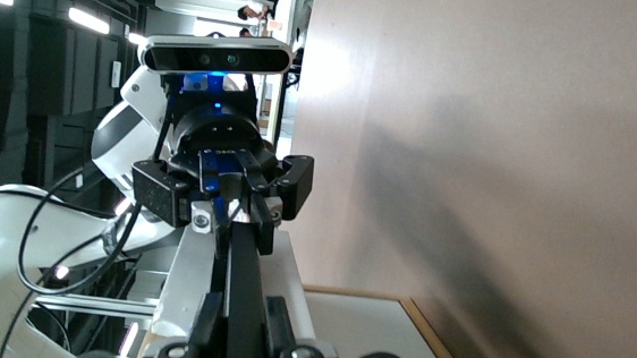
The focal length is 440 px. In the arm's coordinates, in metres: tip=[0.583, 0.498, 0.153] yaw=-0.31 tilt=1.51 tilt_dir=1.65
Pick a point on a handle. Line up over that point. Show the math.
Handle: pixel (241, 267)
Spot straight below the gripper: (621, 355)
Offset right in the image: about 0.012 m (measured parallel to the ground, though from here the point appears left of the landing spot)
Offset up in the image: about 0.015 m
Image right, in the arm's axes = (cos(yaw), sin(yaw)) = (cos(-0.31), sin(-0.31)) = (0.952, -0.305)
Image up, in the arm's axes = (-sin(yaw), cos(yaw)) = (0.305, 0.952)
Move = offset right * image right + offset up * image up = 0.012 * (0.952, -0.305) + 0.015 * (0.305, 0.952) = (0.016, 0.011) m
New position = tip + move = (0.583, 0.498) + (0.016, 0.011) = (0.599, 0.509) m
Length of the move = sqrt(0.016^2 + 0.011^2) = 0.019 m
Lined up before the move (within 0.02 m)? 0.019 < 0.02, so yes
